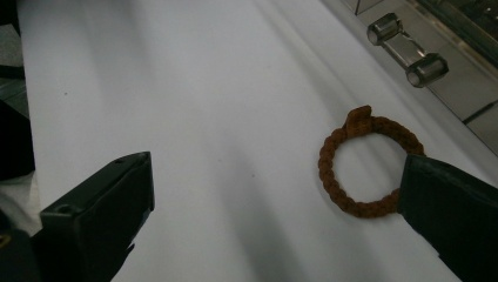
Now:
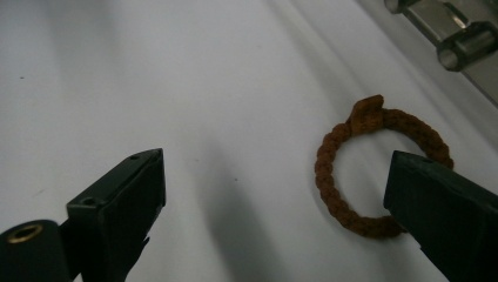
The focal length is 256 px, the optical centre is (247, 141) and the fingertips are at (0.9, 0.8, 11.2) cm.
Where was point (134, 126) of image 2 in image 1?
[164, 132]
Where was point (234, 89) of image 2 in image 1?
[248, 101]
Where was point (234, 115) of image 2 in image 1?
[249, 122]
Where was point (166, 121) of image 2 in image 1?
[191, 128]
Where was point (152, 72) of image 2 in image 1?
[177, 86]
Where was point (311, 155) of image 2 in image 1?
[314, 154]
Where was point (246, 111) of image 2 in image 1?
[259, 118]
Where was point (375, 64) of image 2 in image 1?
[364, 80]
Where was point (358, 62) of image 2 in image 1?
[350, 79]
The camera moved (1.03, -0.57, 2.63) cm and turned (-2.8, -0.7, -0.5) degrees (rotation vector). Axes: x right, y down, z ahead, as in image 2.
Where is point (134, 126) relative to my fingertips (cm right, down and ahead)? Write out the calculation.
Same point in image 1: (164, 132)
Lens distortion: small
With the camera's turn undone = (164, 132) rotated by (2.8, 0.7, 0.5) degrees = (167, 119)
Parallax in x = 167 - 134 = 33 px
Pixels from centre = 167 - 247 = -80 px
Depth = (focal length * move right - pixels from centre * move ahead) / parallax = (256 * 1.03 - (-80) * 2.63) / 33 = (263.68 - (-210.4)) / 33 = 474.08 / 33 = 14.4 cm
Right of the camera = (x - centre x) * depth / focal length = (134 - 247) * 14.4 / 256 = -6.4 cm
Down from the camera = (y - centre y) * depth / focal length = (126 - 141) * 14.4 / 256 = -0.8 cm
Offset = (right, down, depth) - fingertips = (-6.4, -0.8, 14.4) - (0.9, 0.8, 11.2) = (-7.3, -1.6, 3.2) cm
Would the fingertips close on that exact spot? no
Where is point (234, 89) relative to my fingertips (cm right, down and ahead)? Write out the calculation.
Same point in image 1: (248, 101)
Lens distortion: small
With the camera's turn undone = (248, 101) rotated by (2.8, 0.7, 0.5) degrees = (252, 88)
Parallax in x = 252 - 234 = 18 px
Pixels from centre = 252 - 247 = 5 px
Depth = (focal length * move right - pixels from centre * move ahead) / parallax = (256 * 1.03 - 5 * 2.63) / 18 = (263.68 - 13.15) / 18 = 250.53 / 18 = 13.9 cm
Right of the camera = (x - centre x) * depth / focal length = (234 - 247) * 13.9 / 256 = -0.7 cm
Down from the camera = (y - centre y) * depth / focal length = (89 - 141) * 13.9 / 256 = -2.8 cm
Offset = (right, down, depth) - fingertips = (-0.7, -2.8, 13.9) - (0.9, 0.8, 11.2) = (-1.6, -3.6, 2.7) cm
Would the fingertips close on that exact spot? no
